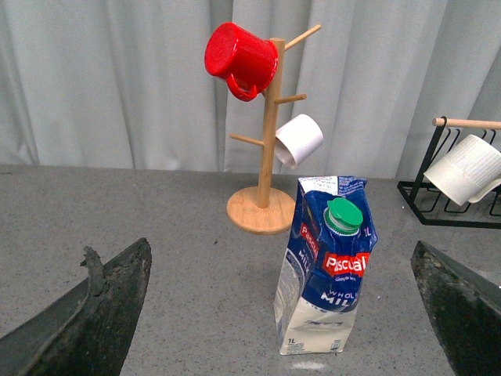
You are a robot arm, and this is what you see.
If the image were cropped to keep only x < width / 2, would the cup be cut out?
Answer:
yes
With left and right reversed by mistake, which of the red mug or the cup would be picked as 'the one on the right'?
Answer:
the red mug
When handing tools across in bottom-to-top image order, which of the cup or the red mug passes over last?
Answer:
the red mug
